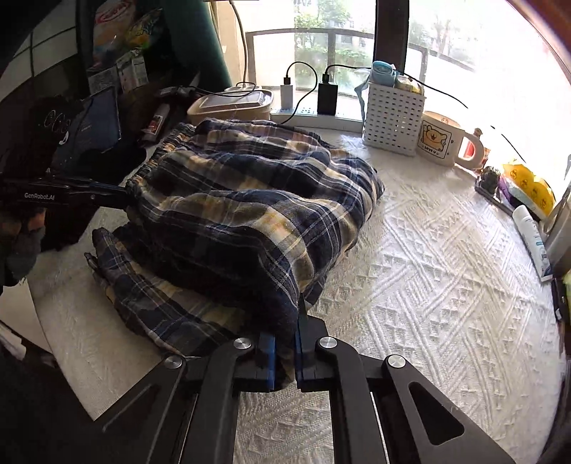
Range to point (102, 276)?
(a) 15.3 cm (b) 24.4 cm (c) 38.8 cm
=> a
Range to point (222, 129)?
(a) 59.9 cm (b) 28.1 cm (c) 19.3 cm (d) 41.1 cm
=> c
Range to point (228, 374)?
(a) 6.1 cm (b) 9.7 cm
=> a
